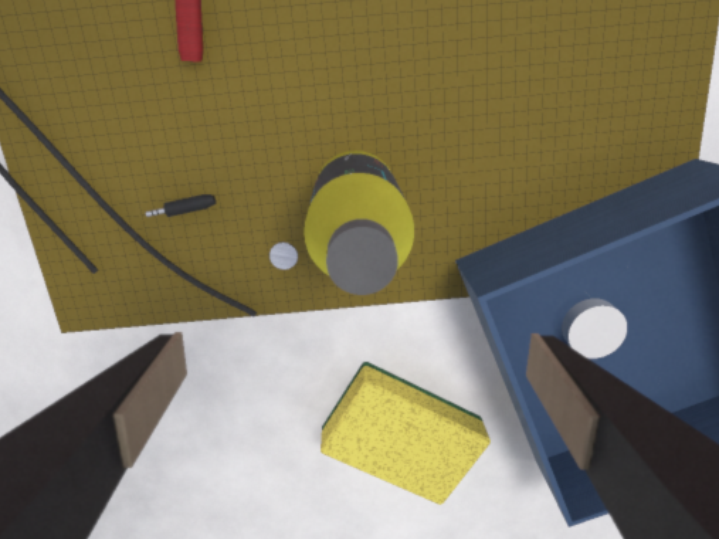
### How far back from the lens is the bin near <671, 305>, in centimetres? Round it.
Looks like 39 cm.

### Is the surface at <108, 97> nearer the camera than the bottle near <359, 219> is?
no

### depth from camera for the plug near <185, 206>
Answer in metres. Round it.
It's roughly 0.35 m from the lens.

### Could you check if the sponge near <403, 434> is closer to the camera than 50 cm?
yes

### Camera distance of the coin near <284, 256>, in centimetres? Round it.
Its depth is about 37 cm.

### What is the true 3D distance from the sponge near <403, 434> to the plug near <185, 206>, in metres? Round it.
~0.22 m

